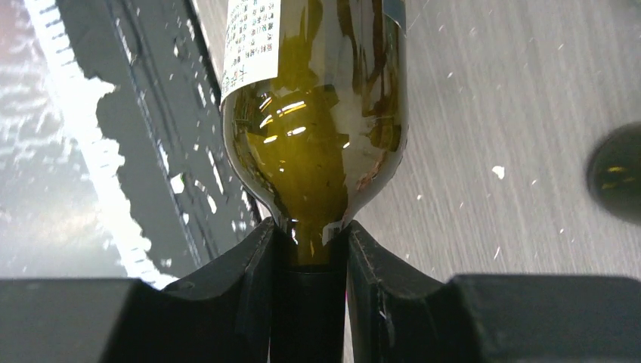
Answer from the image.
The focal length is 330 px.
[INFO] foreground pick, pixel [574, 236] vs pixel [308, 306]: Pixel [308, 306]
[INFO] foreground pick, pixel [469, 212] vs pixel [314, 111]: Pixel [314, 111]
[INFO] foreground pick, pixel [283, 296] vs pixel [217, 237]: Pixel [283, 296]
